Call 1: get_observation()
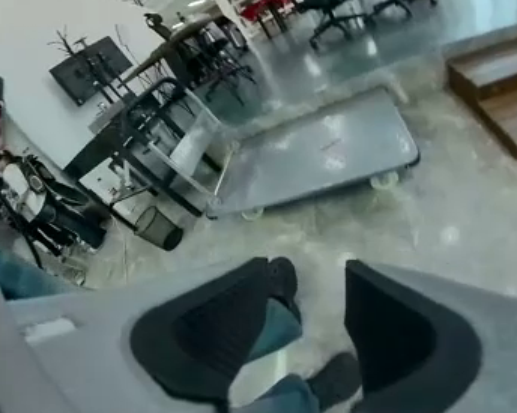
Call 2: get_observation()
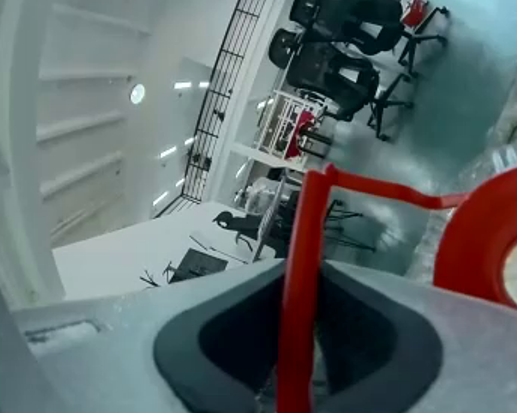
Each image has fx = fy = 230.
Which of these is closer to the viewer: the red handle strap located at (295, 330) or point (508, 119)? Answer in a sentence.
The closer one is the red handle strap located at (295, 330).

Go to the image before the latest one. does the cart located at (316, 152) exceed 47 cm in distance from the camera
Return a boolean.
True

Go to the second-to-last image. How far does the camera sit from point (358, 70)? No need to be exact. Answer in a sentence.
That's 109 cm.

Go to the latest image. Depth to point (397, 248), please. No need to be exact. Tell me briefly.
Estimated at 118 cm.

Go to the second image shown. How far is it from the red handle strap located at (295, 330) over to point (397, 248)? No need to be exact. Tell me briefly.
Close to 135 cm.

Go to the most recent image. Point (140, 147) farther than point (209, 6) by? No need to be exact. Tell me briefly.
224 cm.

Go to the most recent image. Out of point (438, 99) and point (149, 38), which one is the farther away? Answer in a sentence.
That would be point (149, 38).

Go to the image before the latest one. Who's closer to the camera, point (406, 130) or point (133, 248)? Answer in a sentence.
Point (406, 130) is the nearer one.

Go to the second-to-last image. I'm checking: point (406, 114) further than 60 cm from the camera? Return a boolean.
True

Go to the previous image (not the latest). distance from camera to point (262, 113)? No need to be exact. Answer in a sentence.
I'd estimate 144 cm.

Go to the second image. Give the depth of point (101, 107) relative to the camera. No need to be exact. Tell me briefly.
Estimated at 541 cm.

